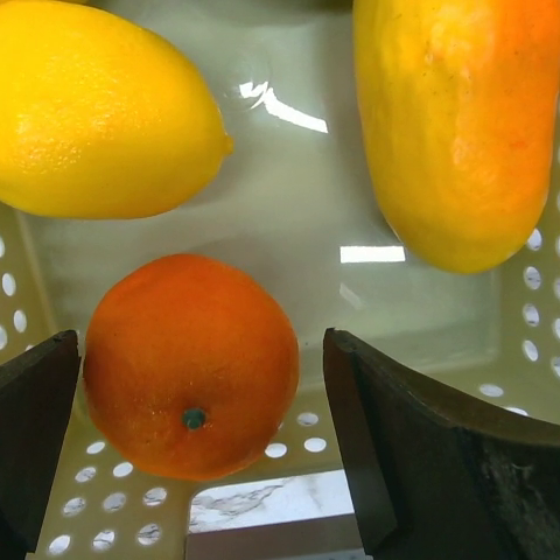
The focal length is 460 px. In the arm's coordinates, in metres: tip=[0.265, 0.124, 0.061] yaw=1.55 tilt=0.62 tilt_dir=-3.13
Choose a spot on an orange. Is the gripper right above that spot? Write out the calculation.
Orange: pixel (191, 366)
Going straight down, the gripper lands at: (202, 343)
Offset right in the image ≈ -0.001 m
Offset up in the image ≈ 0.002 m
Image right, in the arm's axes = (cos(yaw), sin(yaw)) = (cos(1.55), sin(1.55)) = (0.021, 1.000)
Image up, in the arm's axes = (-sin(yaw), cos(yaw)) = (-1.000, 0.021)
Move = offset right · image right + offset up · image up = -0.001 · (0.021, 1.000) + 0.002 · (-1.000, 0.021) = (-0.002, -0.001) m
Goal = tip + move = (0.265, 0.124) + (-0.002, -0.001) = (0.263, 0.123) m
Length of the move = √((-0.002)² + (-0.001)²) = 0.002 m
Lined up (within 0.02 m)? 0.002 < 0.02, so yes
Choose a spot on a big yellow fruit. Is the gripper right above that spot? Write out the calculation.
Big yellow fruit: pixel (75, 116)
Going straight down, the gripper lands at: (202, 343)
Offset right in the image ≈ -0.029 m
Offset up in the image ≈ 0.068 m
Image right, in the arm's axes = (cos(yaw), sin(yaw)) = (cos(1.55), sin(1.55)) = (0.021, 1.000)
Image up, in the arm's axes = (-sin(yaw), cos(yaw)) = (-1.000, 0.021)
Move = offset right · image right + offset up · image up = -0.029 · (0.021, 1.000) + 0.068 · (-1.000, 0.021) = (-0.069, -0.028) m
Goal = tip + move = (0.265, 0.124) + (-0.069, -0.028) = (0.196, 0.096) m
Length of the move = √((-0.069)² + (-0.028)²) = 0.074 m
Lined up (within 0.02 m)? 0.074 ≥ 0.02, so no
